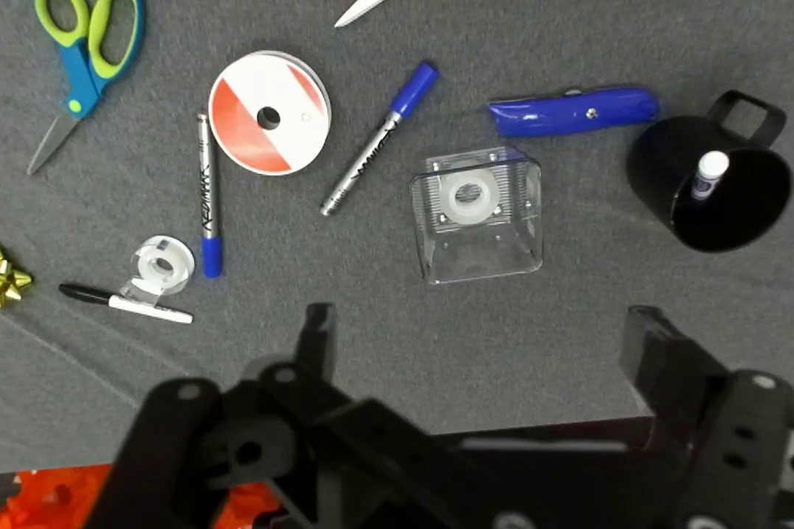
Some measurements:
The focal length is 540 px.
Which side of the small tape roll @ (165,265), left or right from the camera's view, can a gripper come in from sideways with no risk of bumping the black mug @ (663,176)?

Left.

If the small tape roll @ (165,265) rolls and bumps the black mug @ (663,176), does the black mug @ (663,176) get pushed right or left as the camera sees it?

Right.

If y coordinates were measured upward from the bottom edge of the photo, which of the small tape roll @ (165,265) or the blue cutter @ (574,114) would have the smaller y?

The small tape roll.

